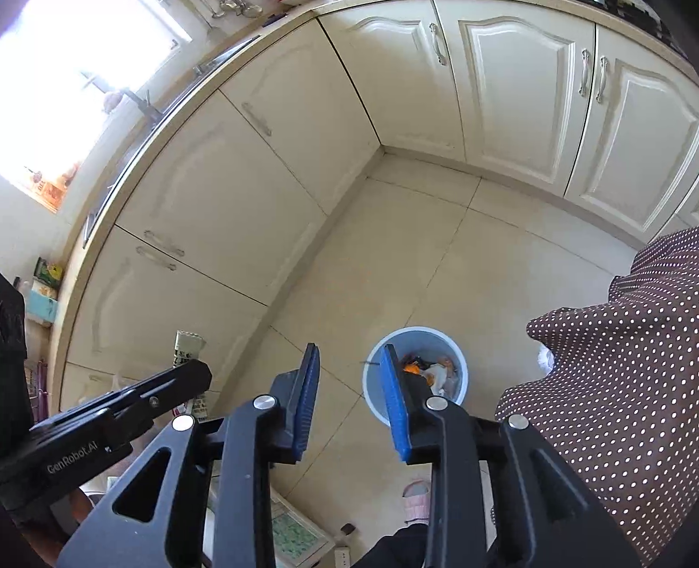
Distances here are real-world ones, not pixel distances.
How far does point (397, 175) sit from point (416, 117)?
0.310 m

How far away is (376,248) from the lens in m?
1.029

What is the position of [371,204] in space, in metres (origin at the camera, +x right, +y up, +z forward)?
(0.094, 0.335, 1.114)

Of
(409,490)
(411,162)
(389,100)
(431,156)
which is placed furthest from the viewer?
(411,162)

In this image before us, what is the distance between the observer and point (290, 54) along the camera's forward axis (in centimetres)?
58.0

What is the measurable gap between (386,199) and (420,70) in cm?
56.6

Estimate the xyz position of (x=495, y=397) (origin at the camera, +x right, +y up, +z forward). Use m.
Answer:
(0.439, -0.341, 0.681)

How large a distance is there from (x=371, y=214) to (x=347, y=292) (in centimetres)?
34.3

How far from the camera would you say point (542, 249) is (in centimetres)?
76.5

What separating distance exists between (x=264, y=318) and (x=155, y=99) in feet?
3.386

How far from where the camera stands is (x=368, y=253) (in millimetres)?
1034

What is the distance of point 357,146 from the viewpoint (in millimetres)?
1010

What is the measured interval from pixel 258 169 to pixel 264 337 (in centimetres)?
66.9

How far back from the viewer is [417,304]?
889 millimetres

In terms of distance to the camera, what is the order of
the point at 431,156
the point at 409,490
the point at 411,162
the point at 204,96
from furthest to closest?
the point at 411,162, the point at 431,156, the point at 409,490, the point at 204,96

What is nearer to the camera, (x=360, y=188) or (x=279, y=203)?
(x=279, y=203)

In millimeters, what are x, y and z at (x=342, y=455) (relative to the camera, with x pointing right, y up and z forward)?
(-23, -579, 788)

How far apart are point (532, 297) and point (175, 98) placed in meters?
1.489

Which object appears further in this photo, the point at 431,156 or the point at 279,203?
the point at 431,156

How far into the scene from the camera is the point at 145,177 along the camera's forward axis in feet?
1.524

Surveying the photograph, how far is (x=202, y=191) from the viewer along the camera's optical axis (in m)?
0.611

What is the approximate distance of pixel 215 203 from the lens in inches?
25.85
